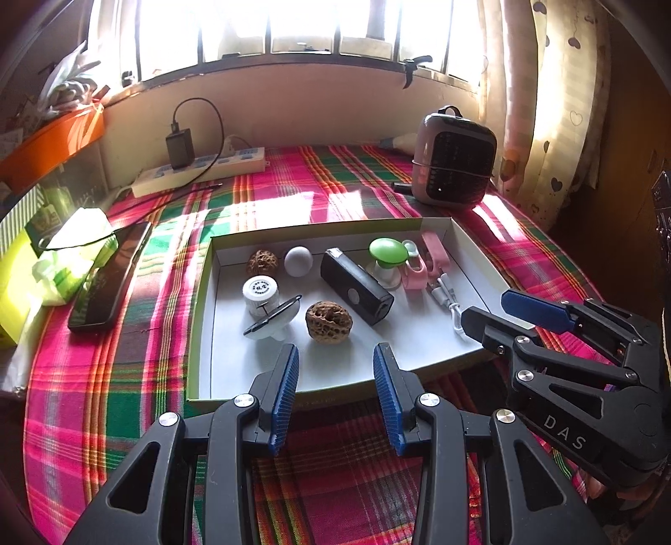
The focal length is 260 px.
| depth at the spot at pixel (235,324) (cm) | 18.6 |
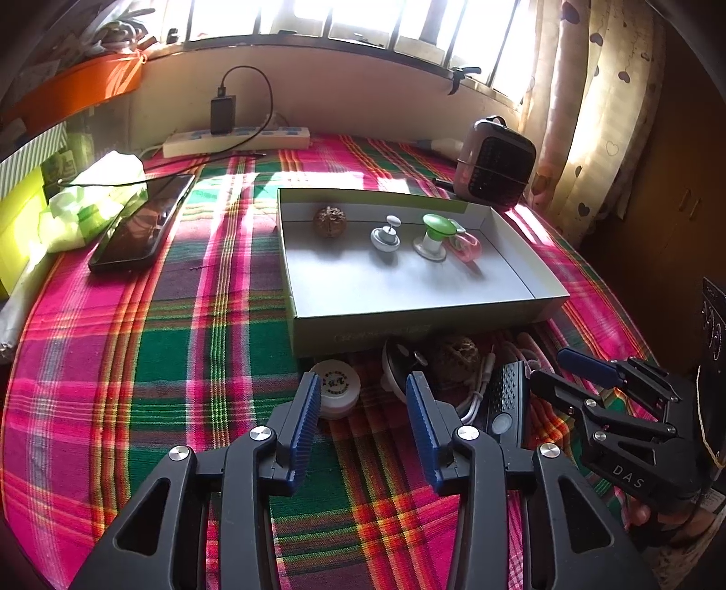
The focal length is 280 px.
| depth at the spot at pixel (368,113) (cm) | 49.7 |
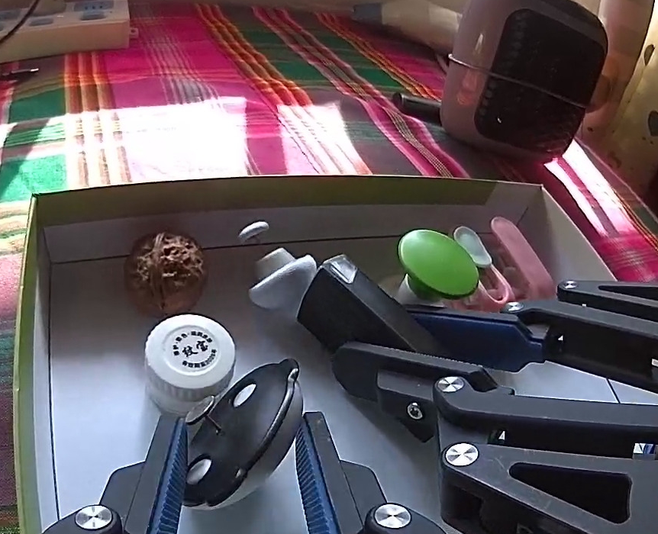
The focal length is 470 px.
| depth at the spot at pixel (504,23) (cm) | 25.6 |
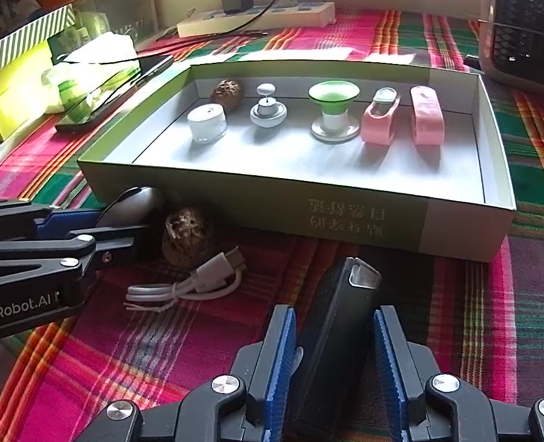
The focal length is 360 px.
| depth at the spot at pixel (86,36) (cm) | 51.6 |
